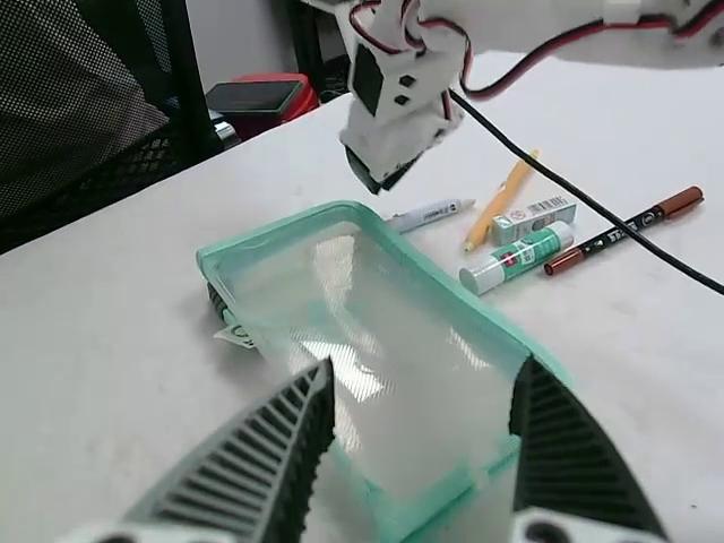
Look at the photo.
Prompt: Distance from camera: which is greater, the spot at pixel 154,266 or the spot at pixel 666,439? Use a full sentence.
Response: Between the spot at pixel 666,439 and the spot at pixel 154,266, the one that lies farther from the camera is the spot at pixel 154,266.

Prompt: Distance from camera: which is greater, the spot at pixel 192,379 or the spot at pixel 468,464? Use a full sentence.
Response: Between the spot at pixel 468,464 and the spot at pixel 192,379, the one that lies farther from the camera is the spot at pixel 192,379.

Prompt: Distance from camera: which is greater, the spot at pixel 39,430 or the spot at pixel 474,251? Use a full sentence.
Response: Between the spot at pixel 474,251 and the spot at pixel 39,430, the one that lies farther from the camera is the spot at pixel 474,251.

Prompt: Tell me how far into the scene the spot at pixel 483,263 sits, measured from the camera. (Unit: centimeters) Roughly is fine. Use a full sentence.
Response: The distance from the camera to the spot at pixel 483,263 is 33 cm.

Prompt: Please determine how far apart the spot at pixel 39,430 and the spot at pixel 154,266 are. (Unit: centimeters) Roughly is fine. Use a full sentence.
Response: As the crow flies, the spot at pixel 39,430 to the spot at pixel 154,266 is 14 cm.

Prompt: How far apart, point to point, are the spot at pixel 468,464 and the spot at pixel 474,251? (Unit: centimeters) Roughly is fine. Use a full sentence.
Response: Going straight from the spot at pixel 468,464 to the spot at pixel 474,251 covers 16 cm.

